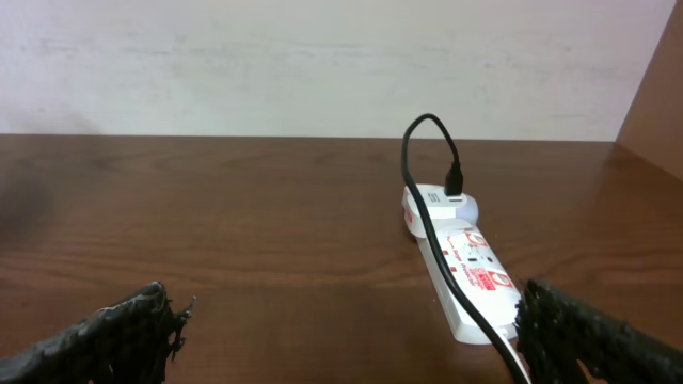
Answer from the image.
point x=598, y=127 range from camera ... 0.62m.
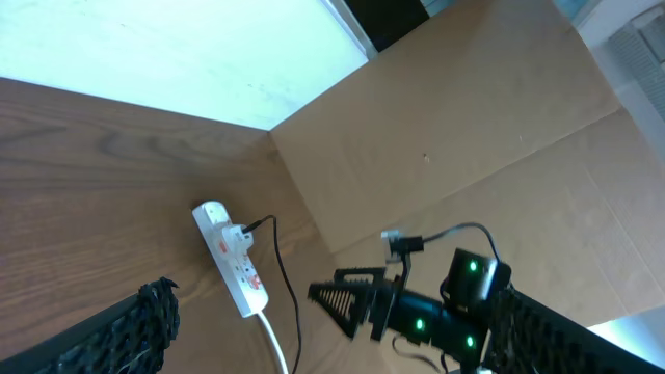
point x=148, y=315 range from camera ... 0.09m.
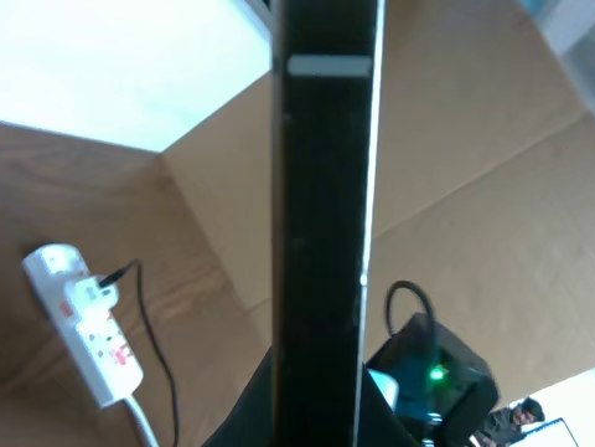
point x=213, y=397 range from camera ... 0.65m.
